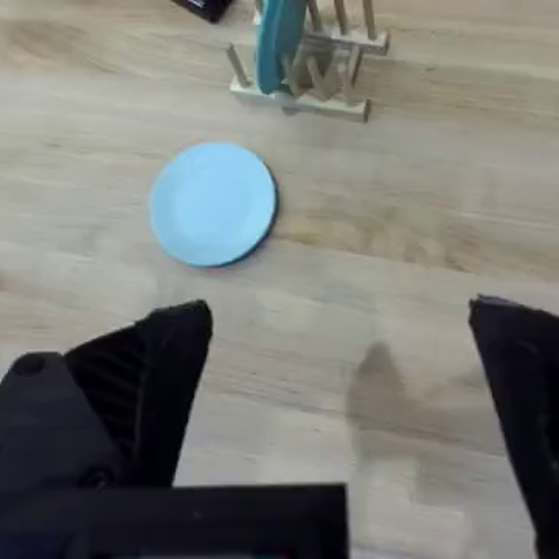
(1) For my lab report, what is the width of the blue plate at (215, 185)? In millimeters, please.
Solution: 116 mm
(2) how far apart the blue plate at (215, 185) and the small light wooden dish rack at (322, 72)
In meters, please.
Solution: 0.143 m
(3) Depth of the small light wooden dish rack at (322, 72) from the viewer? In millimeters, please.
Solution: 521 mm
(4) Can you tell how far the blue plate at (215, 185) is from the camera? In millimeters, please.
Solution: 507 mm
